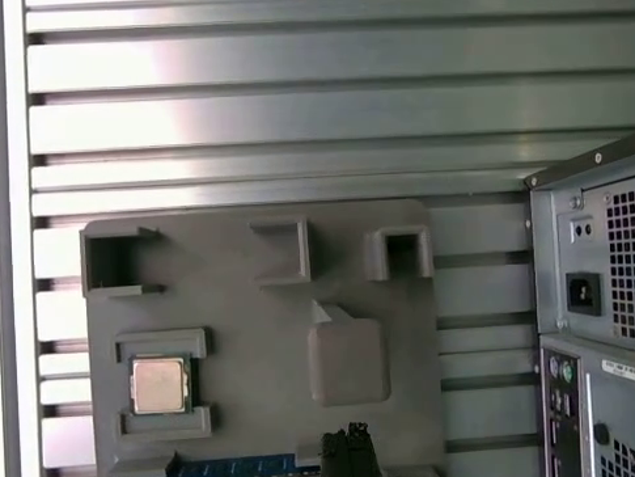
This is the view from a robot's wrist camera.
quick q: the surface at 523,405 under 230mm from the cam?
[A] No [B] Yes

A

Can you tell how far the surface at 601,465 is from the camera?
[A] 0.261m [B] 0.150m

A

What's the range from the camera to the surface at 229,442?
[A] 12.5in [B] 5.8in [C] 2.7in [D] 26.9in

A

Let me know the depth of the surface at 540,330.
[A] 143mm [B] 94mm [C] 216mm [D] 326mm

D

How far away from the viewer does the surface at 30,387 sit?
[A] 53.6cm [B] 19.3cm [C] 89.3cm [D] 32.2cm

D

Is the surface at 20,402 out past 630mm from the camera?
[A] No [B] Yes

A

